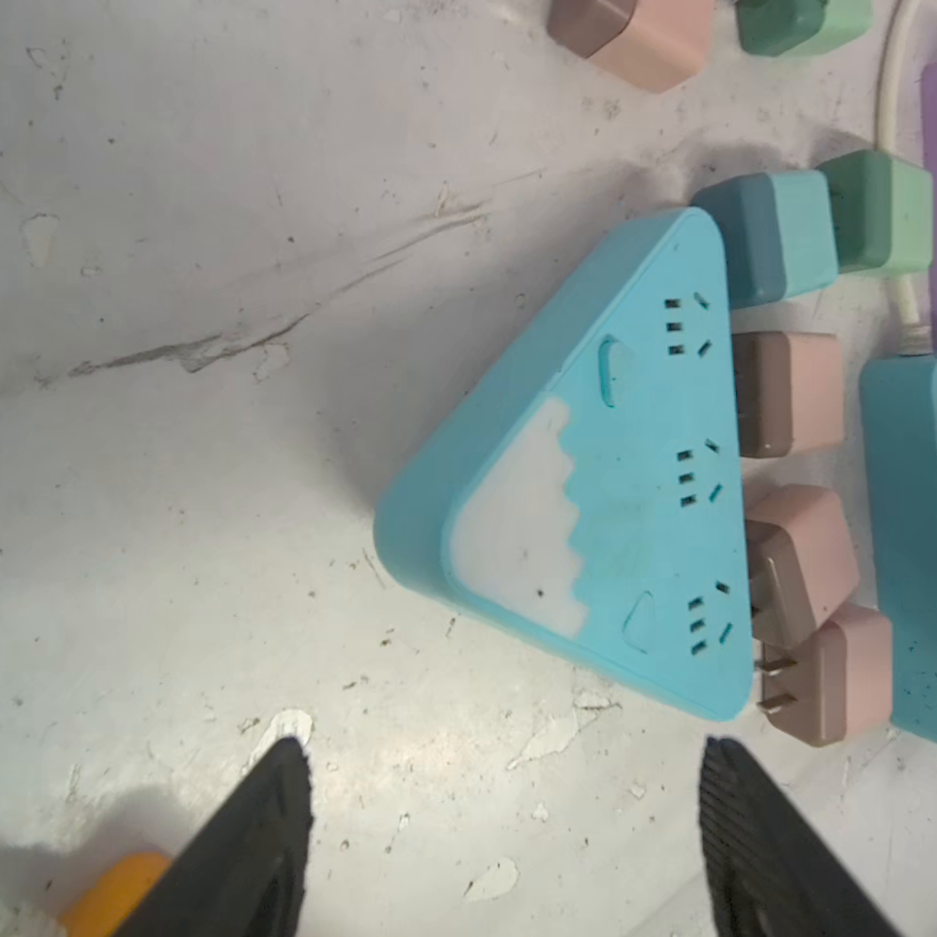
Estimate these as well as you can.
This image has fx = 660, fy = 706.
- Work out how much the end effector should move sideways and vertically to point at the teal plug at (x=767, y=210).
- 86 millimeters right, 43 millimeters up
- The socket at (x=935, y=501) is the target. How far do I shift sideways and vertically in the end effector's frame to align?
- 172 millimeters right, 65 millimeters down
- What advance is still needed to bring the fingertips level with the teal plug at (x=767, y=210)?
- 163 millimeters
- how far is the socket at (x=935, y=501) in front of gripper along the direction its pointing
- 159 millimeters
